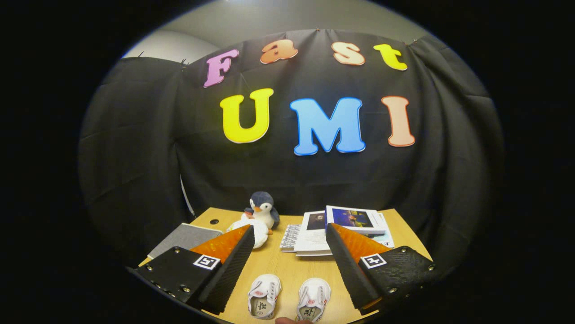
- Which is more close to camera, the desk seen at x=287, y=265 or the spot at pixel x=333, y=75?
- the desk seen at x=287, y=265
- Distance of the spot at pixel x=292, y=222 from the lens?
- roughly 0.704 m
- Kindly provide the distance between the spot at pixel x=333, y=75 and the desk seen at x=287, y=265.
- roughly 0.938 m
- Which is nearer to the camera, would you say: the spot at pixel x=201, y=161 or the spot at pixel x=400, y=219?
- the spot at pixel x=400, y=219
